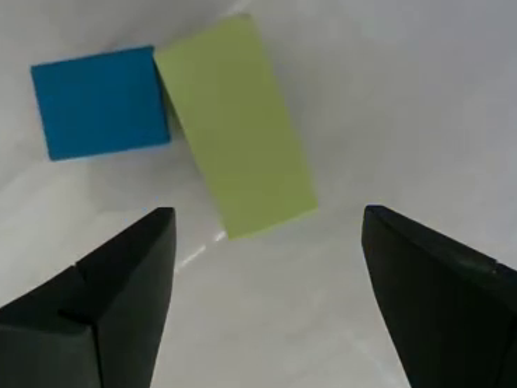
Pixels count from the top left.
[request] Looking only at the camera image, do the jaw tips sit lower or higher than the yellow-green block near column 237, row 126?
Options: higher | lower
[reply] lower
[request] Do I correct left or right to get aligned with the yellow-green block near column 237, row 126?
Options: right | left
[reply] left
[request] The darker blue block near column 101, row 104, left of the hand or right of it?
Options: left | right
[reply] left
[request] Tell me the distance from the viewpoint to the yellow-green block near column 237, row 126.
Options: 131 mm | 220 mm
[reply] 131 mm
